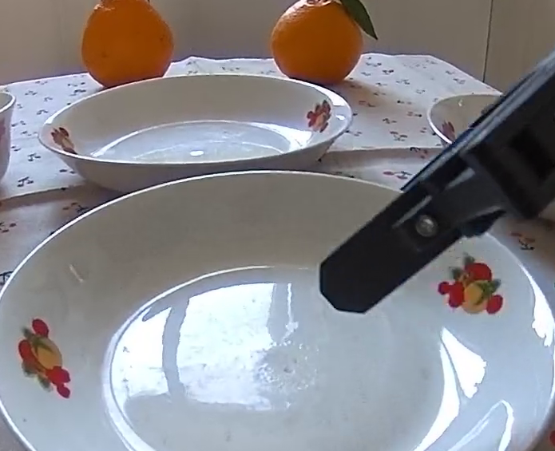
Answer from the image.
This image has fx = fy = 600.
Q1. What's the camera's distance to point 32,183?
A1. 337 mm

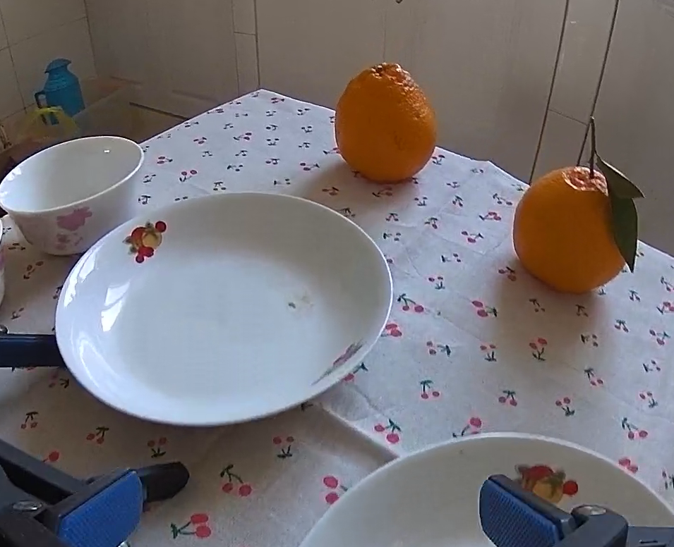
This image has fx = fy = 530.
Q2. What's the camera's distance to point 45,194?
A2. 356 mm

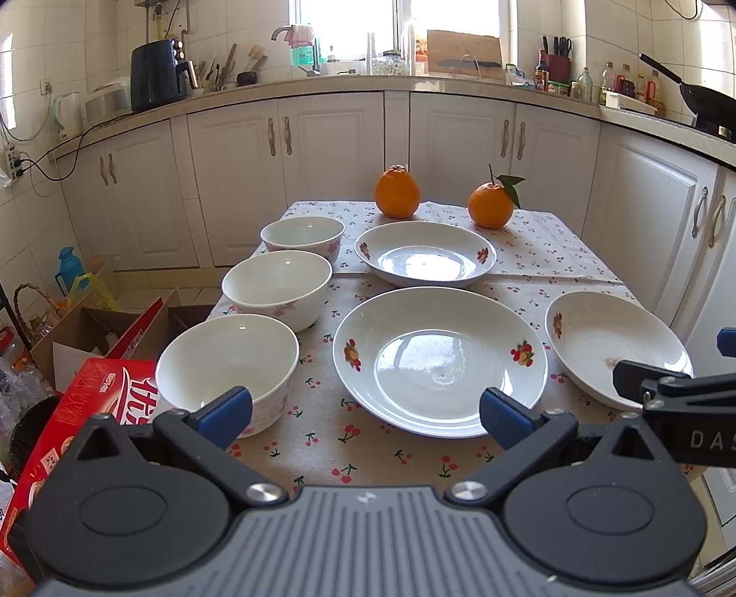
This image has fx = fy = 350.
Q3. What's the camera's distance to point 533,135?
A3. 1067 mm

